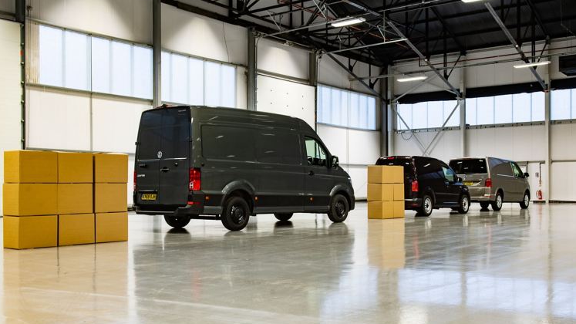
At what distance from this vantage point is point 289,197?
1292cm

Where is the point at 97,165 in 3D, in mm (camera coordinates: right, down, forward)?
(-3016, 55, 9685)

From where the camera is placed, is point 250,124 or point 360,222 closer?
point 250,124

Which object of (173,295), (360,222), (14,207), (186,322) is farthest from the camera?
(360,222)

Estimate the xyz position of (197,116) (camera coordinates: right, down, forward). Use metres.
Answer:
(-1.66, -0.85, 11.27)

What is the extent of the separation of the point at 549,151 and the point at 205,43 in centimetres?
1828

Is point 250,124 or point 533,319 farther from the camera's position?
point 250,124

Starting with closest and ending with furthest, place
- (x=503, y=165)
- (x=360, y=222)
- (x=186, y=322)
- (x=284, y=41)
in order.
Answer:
(x=186, y=322) → (x=360, y=222) → (x=503, y=165) → (x=284, y=41)

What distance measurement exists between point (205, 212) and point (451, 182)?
403 inches

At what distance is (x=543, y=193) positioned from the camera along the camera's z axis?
101 feet

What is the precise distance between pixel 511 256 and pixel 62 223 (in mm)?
6470

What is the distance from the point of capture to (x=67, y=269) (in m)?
6.75

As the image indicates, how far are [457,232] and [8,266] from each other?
27.2 feet

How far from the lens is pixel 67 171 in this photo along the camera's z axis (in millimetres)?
9303

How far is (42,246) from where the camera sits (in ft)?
29.5

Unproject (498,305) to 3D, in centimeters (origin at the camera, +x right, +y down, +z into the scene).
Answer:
(167, 114, 485)

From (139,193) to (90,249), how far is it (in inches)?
119

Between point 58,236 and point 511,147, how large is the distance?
1081 inches

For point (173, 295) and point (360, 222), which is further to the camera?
point (360, 222)

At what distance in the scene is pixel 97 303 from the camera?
486cm

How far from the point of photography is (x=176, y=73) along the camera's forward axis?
22363mm

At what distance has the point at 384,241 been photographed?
1001 cm

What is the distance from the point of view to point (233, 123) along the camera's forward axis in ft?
39.1
